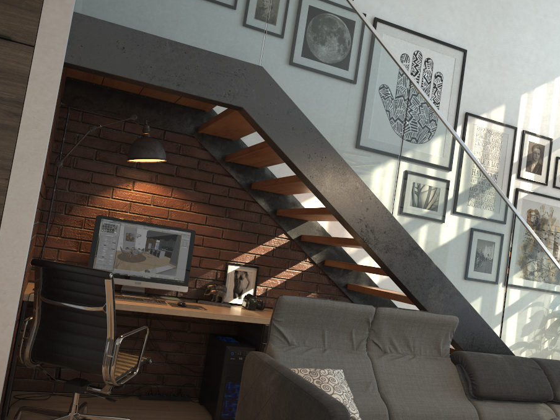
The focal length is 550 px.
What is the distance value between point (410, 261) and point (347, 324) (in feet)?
2.13

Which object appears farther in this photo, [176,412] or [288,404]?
[176,412]

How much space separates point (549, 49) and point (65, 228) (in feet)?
16.5

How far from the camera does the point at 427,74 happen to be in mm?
5101

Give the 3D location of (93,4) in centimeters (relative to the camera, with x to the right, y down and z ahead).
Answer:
(-98, -108, 290)

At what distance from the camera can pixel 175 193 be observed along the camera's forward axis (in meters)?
4.22

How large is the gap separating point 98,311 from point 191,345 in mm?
1433

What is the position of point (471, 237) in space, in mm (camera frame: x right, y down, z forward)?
(1338, 193, 3835)

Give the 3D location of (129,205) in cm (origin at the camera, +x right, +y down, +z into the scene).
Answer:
(-112, -3, 410)

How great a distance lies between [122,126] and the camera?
4.07m

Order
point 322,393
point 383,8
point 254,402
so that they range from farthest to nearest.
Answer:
1. point 383,8
2. point 254,402
3. point 322,393

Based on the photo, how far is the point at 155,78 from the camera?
9.75 ft

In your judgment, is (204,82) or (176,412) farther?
(176,412)

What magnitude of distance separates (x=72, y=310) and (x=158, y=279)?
1.08m

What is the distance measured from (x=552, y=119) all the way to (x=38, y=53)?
5061 mm

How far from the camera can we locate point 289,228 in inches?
179

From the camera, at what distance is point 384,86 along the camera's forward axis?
141 inches

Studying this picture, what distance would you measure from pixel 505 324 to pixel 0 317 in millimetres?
3253

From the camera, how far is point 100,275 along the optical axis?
9.12 ft

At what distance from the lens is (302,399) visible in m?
2.36

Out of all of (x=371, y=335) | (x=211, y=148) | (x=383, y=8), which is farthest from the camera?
(x=383, y=8)

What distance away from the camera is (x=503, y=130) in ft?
17.9

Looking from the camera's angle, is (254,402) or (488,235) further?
(488,235)
